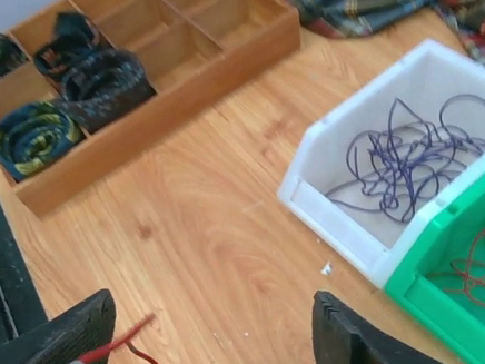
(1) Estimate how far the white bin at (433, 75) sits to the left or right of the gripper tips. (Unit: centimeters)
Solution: right: 17.6
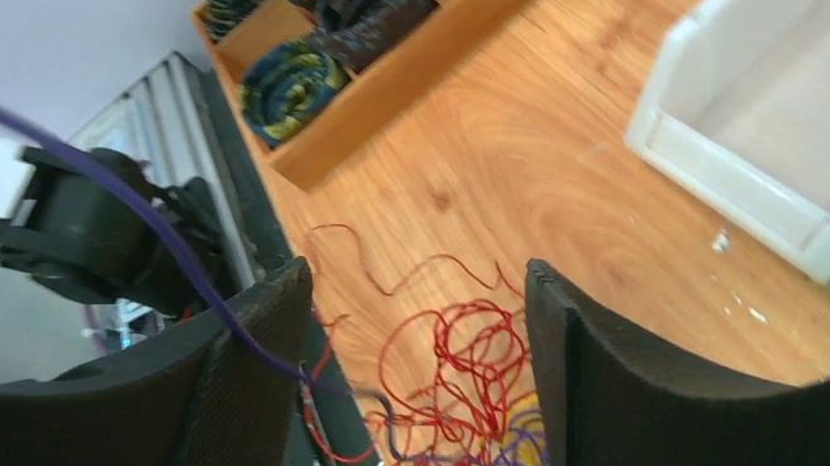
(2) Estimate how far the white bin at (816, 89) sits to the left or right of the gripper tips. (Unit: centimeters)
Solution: right: 21.5
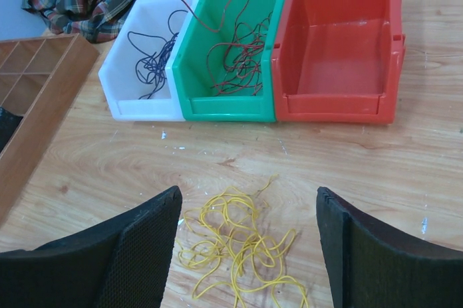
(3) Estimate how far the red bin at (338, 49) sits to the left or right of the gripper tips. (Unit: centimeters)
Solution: right: 10.5
